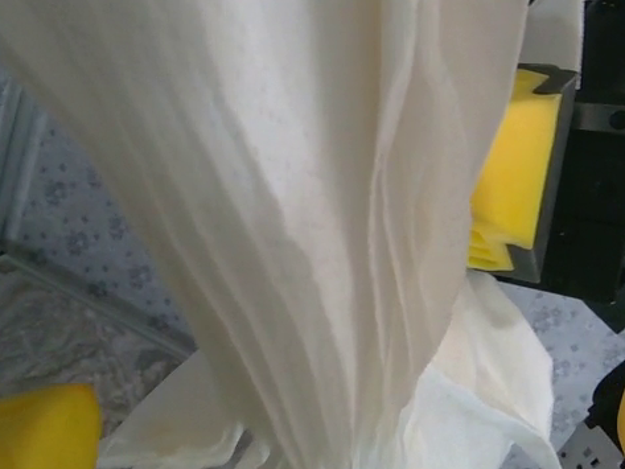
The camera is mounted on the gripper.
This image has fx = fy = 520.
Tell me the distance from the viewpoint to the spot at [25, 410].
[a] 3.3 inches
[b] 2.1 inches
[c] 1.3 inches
a
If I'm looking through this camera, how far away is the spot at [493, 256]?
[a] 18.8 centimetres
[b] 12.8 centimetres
b
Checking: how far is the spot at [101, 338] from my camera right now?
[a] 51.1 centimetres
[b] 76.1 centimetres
b
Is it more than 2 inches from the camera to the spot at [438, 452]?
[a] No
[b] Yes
b
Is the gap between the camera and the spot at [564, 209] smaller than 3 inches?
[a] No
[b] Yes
a
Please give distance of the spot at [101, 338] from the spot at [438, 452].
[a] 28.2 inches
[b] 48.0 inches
a
